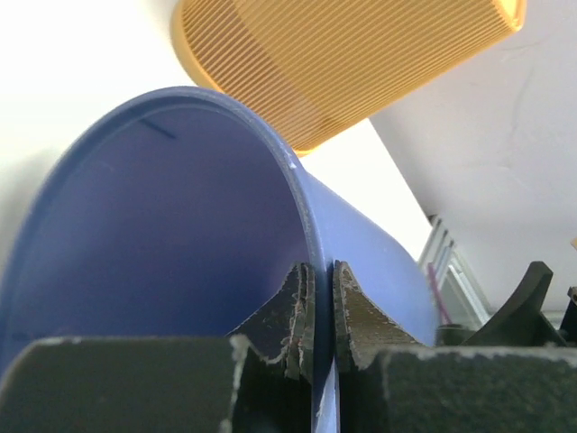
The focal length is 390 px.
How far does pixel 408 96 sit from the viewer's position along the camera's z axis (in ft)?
2.21

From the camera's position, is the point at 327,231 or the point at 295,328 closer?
the point at 295,328

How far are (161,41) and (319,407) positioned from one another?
17.87 inches

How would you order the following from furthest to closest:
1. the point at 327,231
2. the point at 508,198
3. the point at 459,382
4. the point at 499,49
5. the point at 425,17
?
the point at 508,198
the point at 499,49
the point at 425,17
the point at 327,231
the point at 459,382

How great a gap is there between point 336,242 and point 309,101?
0.33 metres

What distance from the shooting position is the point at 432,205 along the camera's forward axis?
30.91 inches

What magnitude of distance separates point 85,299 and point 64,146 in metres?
0.18

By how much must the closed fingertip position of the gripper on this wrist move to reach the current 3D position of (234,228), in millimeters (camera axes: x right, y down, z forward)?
(-45, -14, 90)

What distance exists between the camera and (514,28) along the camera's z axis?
1.031 feet

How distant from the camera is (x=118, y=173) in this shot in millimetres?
240

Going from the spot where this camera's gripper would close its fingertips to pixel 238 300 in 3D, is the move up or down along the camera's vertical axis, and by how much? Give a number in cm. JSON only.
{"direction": "down", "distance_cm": 3.1}

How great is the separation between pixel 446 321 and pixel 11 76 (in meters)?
0.81

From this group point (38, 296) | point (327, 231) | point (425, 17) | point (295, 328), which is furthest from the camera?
point (425, 17)

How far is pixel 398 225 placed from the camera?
0.69m

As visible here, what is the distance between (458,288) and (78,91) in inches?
28.75

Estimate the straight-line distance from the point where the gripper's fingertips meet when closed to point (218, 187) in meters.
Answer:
0.10

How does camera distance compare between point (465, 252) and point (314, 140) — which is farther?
point (465, 252)

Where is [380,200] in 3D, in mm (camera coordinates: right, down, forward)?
(158, -26, 668)

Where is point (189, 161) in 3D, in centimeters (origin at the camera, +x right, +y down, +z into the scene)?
(-5.3, -3.0, 22.5)

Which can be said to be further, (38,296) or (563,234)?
(563,234)

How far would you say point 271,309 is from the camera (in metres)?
0.10

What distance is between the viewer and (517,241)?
2.386 feet

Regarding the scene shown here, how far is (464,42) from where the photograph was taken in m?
0.34

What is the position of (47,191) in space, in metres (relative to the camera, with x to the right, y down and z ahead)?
(-0.141, -0.014, 0.249)

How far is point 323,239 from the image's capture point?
13.2cm

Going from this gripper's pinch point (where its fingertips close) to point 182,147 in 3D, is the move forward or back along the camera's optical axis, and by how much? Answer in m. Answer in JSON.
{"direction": "forward", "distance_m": 0.073}

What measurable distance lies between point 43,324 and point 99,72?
26.0 cm
